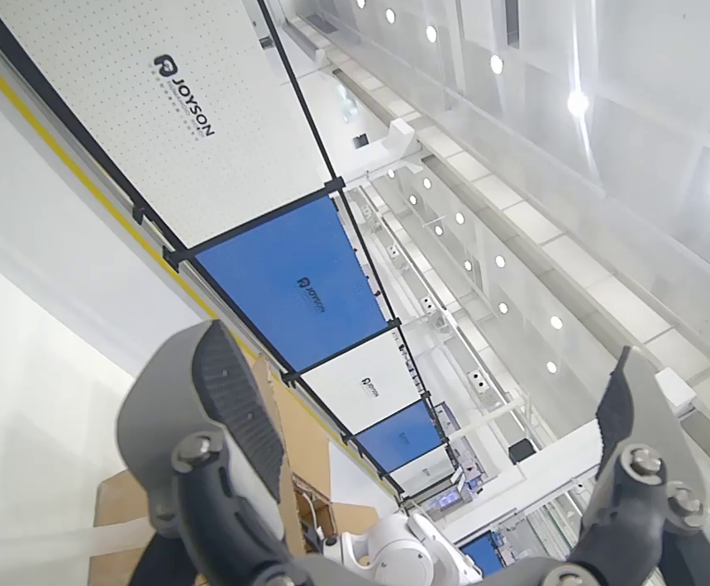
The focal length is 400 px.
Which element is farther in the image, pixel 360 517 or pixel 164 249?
pixel 164 249

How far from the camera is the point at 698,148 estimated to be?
10.682 ft

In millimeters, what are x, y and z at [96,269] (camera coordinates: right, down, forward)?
(-1107, -94, 1888)

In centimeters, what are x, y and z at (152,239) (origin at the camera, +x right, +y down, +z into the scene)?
(-114.0, -29.8, 247.4)

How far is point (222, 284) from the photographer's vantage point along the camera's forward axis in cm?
275.1

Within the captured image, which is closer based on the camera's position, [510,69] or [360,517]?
[360,517]

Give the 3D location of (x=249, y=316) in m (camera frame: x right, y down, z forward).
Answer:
(-0.735, 0.174, 2.935)

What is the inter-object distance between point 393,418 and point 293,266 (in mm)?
2037

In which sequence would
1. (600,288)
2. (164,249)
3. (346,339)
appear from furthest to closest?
(600,288), (346,339), (164,249)

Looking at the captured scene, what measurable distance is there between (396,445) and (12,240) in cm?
368.9

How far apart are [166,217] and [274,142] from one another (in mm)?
746

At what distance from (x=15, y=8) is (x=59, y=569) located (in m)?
2.339

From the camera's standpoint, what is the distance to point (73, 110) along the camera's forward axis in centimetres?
210.2

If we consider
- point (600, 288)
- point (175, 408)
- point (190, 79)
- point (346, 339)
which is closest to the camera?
point (175, 408)

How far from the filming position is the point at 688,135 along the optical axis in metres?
3.288

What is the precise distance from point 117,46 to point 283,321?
69.42 inches

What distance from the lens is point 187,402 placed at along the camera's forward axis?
0.089 metres

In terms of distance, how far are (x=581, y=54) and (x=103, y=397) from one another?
522.2 cm

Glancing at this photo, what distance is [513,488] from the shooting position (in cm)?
456.8

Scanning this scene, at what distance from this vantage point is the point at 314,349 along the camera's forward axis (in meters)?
3.274

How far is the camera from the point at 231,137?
2335mm

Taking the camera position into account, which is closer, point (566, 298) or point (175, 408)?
point (175, 408)

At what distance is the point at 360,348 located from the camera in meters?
3.371
